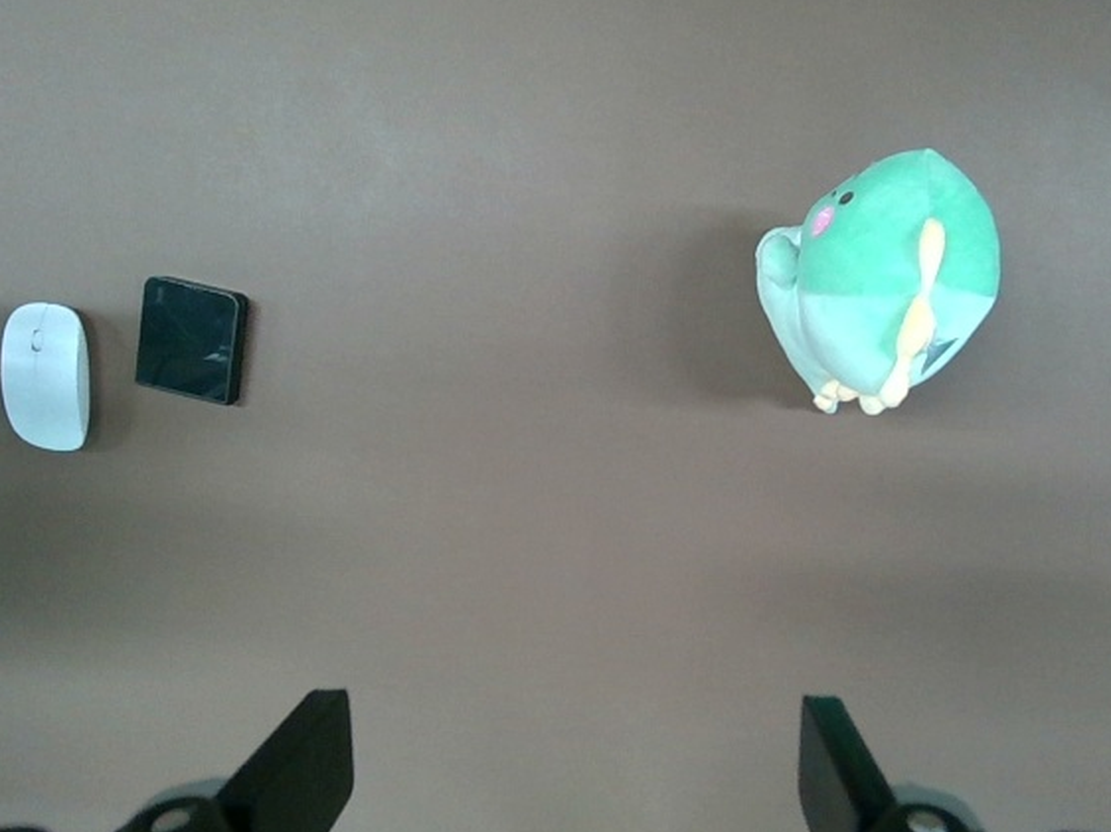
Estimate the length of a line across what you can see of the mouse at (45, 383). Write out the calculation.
True size: about 11.3 cm
Endpoints: (45, 303), (45, 449)
Size in the image = 449 - 303 = 146 px
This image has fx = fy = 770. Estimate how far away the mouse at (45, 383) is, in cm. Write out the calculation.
Distance from the camera = focal length * true size / size in the image = 770 * 11.3 / 146 = 59.6 cm
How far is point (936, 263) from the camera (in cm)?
37.0
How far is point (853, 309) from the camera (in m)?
0.389
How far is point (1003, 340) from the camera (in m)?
0.553
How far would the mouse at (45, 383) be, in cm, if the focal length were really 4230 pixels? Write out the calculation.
Distance from the camera = focal length * true size / size in the image = 4230 * 11.3 / 146 = 327.4 cm
